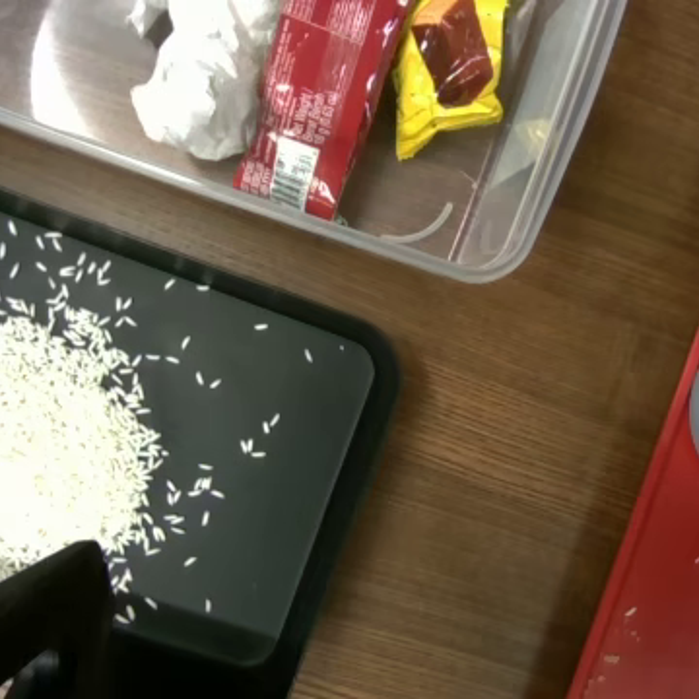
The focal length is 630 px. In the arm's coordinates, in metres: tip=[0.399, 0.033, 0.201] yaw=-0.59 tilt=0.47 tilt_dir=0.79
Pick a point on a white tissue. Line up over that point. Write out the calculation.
White tissue: at (197, 103)
Where the gripper would land: (375, 422)
Error right in the image ≈ -0.071 m
Error up in the image ≈ 0.128 m
Image right, in the arm's axes = (cos(yaw), sin(yaw)) = (cos(-0.59), sin(-0.59)) = (0.831, -0.556)
Image up, in the arm's axes = (-sin(yaw), cos(yaw)) = (0.556, 0.831)
Move = error right * image right + error up * image up = -0.071 * (0.831, -0.556) + 0.128 * (0.556, 0.831) = (0.012, 0.146) m
Target = tip + move = (0.399, 0.033) + (0.012, 0.146) = (0.411, 0.179) m
Length of the move = sqrt(0.012^2 + 0.146^2) = 0.146 m
Lined up already (within 0.02 m)? 0.146 >= 0.02, so no
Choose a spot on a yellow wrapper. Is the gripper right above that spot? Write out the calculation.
Yellow wrapper: at (426, 117)
Where the gripper would land: (375, 422)
Error right in the image ≈ 0.020 m
Error up in the image ≈ 0.137 m
Image right, in the arm's axes = (cos(yaw), sin(yaw)) = (cos(-0.59), sin(-0.59)) = (0.831, -0.556)
Image up, in the arm's axes = (-sin(yaw), cos(yaw)) = (0.556, 0.831)
Move = error right * image right + error up * image up = 0.020 * (0.831, -0.556) + 0.137 * (0.556, 0.831) = (0.093, 0.103) m
Target = tip + move = (0.399, 0.033) + (0.093, 0.103) = (0.492, 0.136) m
Length of the move = sqrt(0.093^2 + 0.103^2) = 0.139 m
Lined up (within 0.02 m)? 0.139 >= 0.02, so no
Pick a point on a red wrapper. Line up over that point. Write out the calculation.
Red wrapper: at (334, 45)
Where the gripper would land: (375, 422)
Error right in the image ≈ -0.020 m
Error up in the image ≈ 0.155 m
Image right, in the arm's axes = (cos(yaw), sin(yaw)) = (cos(-0.59), sin(-0.59)) = (0.831, -0.556)
Image up, in the arm's axes = (-sin(yaw), cos(yaw)) = (0.556, 0.831)
Move = error right * image right + error up * image up = -0.020 * (0.831, -0.556) + 0.155 * (0.556, 0.831) = (0.070, 0.140) m
Target = tip + move = (0.399, 0.033) + (0.070, 0.140) = (0.469, 0.173) m
Length of the move = sqrt(0.070^2 + 0.140^2) = 0.157 m
Lined up already (within 0.02 m)? 0.157 >= 0.02, so no
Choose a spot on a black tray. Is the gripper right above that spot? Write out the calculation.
Black tray: at (189, 653)
Where the gripper would land: (375, 422)
Error right in the image ≈ -0.086 m
Error up in the image ≈ -0.109 m
Image right, in the arm's axes = (cos(yaw), sin(yaw)) = (cos(-0.59), sin(-0.59)) = (0.831, -0.556)
Image up, in the arm's axes = (-sin(yaw), cos(yaw)) = (0.556, 0.831)
Move = error right * image right + error up * image up = -0.086 * (0.831, -0.556) + (-0.109) * (0.556, 0.831) = (-0.132, -0.043) m
Target = tip + move = (0.399, 0.033) + (-0.132, -0.043) = (0.267, -0.010) m
Length of the move = sqrt((-0.132)^2 + (-0.043)^2) = 0.139 m
Lined up (within 0.02 m)? 0.139 >= 0.02, so no
